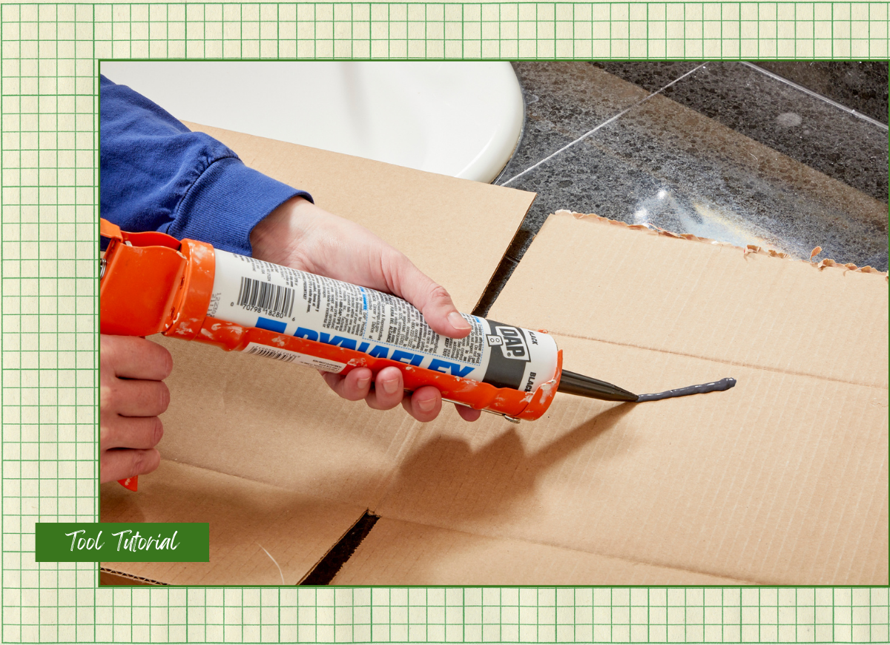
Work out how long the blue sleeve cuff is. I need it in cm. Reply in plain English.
My estimate is 9.7 centimeters.
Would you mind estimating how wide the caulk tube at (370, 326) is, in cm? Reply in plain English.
5.0 centimeters, roughly.
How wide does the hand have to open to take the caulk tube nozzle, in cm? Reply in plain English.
Roughly 1.2 centimeters.
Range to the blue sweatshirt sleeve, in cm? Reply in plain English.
Approximately 64.4 centimeters.
